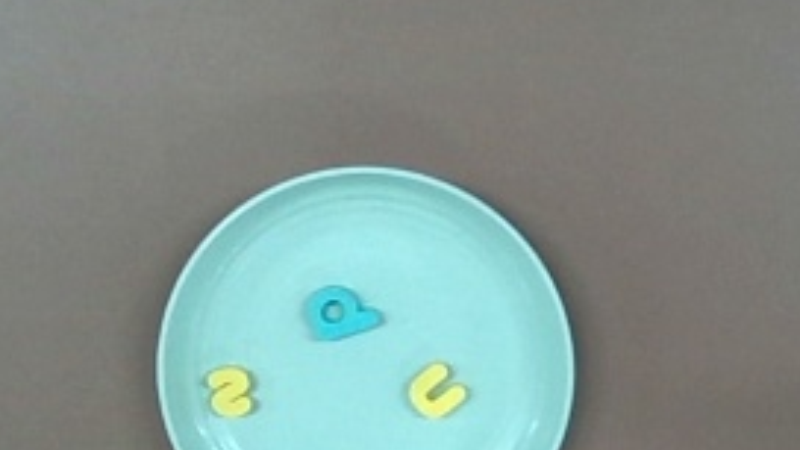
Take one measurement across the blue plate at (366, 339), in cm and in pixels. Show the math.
Real size ≈ 19.9 cm
Edges: (157, 370), (572, 370)
Apparent size = 572 − 157 = 415 px
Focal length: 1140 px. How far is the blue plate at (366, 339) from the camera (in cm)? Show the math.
Depth = focal length × real size ÷ apparent size = 1140 × 19.9 ÷ 415 = 54.7 cm
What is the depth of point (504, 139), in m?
0.547
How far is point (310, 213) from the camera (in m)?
0.546
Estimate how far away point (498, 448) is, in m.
0.568
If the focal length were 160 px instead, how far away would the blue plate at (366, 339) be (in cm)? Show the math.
Depth = focal length × real size ÷ apparent size = 160 × 19.9 ÷ 415 = 7.7 cm
